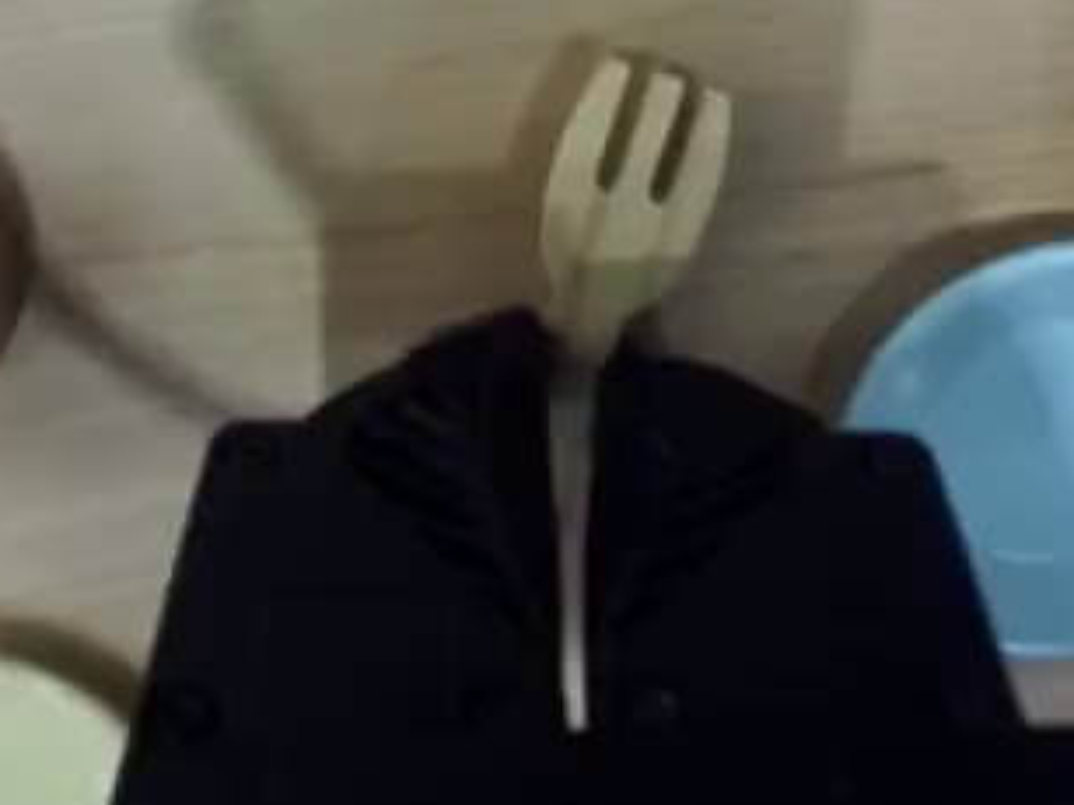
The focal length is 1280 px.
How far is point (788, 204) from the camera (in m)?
0.209
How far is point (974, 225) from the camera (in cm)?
21.1
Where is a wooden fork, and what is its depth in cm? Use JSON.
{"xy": [638, 166], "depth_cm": 20.5}
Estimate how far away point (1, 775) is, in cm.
23.9
